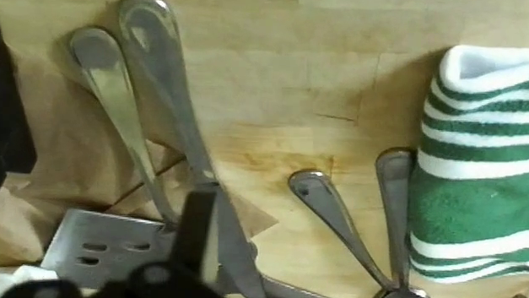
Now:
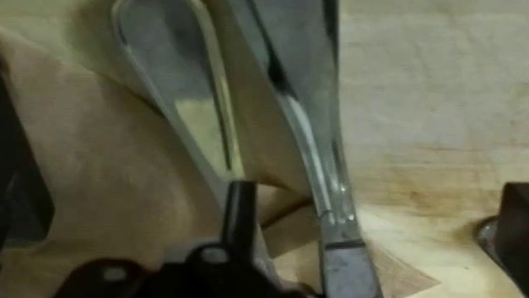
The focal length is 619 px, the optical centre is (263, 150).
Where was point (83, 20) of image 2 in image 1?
[57, 47]
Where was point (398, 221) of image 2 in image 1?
[241, 174]
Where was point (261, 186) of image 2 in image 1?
[155, 146]
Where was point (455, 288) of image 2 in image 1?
[289, 226]
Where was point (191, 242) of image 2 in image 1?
[117, 182]
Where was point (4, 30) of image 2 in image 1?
[16, 51]
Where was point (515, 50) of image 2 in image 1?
[275, 69]
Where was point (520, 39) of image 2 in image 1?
[276, 64]
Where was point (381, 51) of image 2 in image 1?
[208, 68]
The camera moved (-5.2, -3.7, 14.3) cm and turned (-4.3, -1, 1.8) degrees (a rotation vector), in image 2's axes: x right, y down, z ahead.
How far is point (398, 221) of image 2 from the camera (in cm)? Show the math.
Same point in image 1: (241, 174)
Lens distortion: small
Without the rotation = (241, 174) rotated by (4.3, 1, -1.8) degrees = (252, 128)
Disparity in x = 252 − 398 = -146 px
Pixels from centre = 252 − 263 = -11 px
Depth = (focal length × move right − pixels from centre × move ahead) ÷ disparity = (619 × (-5.2) − (-11) × 14.3) ÷ (-146) = (-3218.8 − (-157.3)) ÷ (-146) = -3061.5 ÷ (-146) = 21.0 cm
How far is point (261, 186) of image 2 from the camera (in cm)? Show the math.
Same point in image 1: (155, 146)
Lens distortion: small
Without the rotation = (155, 146) rotated by (4.3, 1, -1.8) degrees = (165, 103)
Disparity in x = 165 − 261 = -96 px
Pixels from centre = 165 − 263 = -98 px
Depth = (focal length × move right − pixels from centre × move ahead) ÷ disparity = (619 × (-5.2) − (-98) × 14.3) ÷ (-96) = (-3218.8 − (-1401.4)) ÷ (-96) = -1817.4 ÷ (-96) = 18.9 cm
